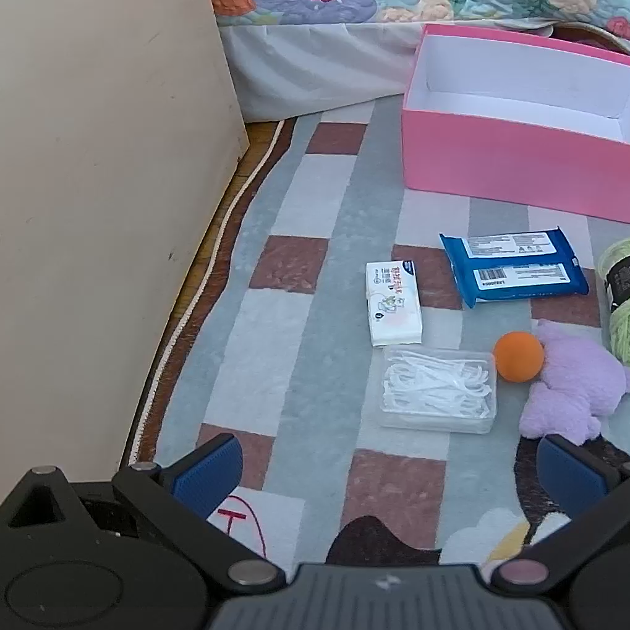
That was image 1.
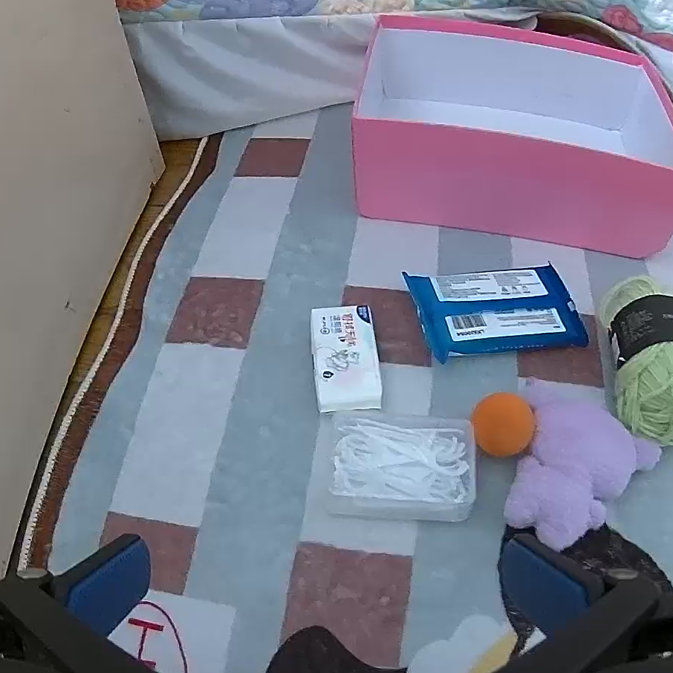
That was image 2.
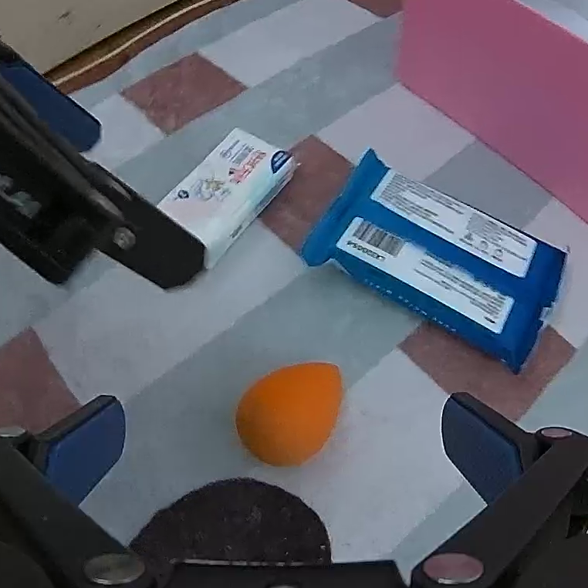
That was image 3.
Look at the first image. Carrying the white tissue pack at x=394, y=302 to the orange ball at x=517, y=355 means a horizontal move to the right in the frame.
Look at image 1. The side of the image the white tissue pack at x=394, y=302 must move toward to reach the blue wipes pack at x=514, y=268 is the right.
